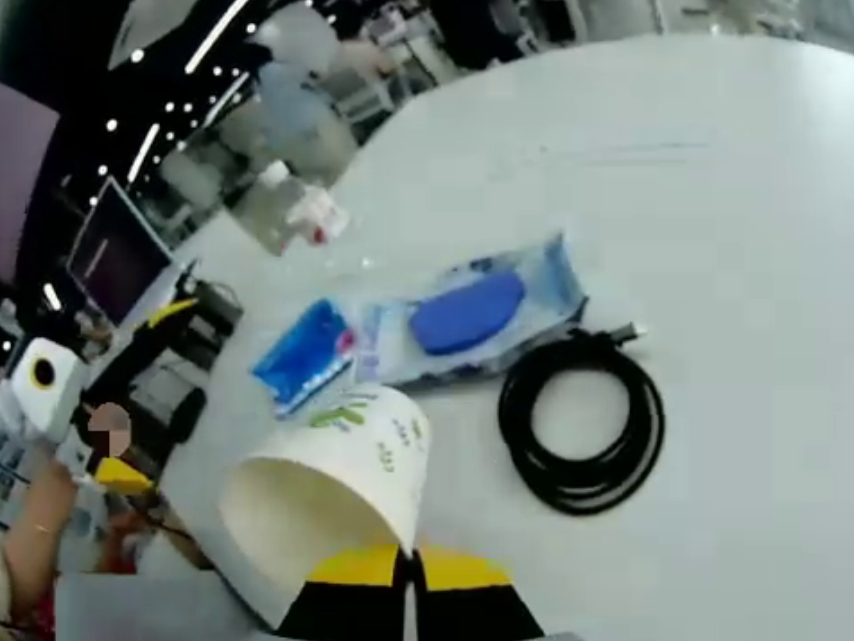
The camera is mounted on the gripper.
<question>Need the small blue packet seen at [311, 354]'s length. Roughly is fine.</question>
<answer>12 centimetres end to end.</answer>
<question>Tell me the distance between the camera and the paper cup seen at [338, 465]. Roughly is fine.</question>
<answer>11 centimetres, roughly.</answer>
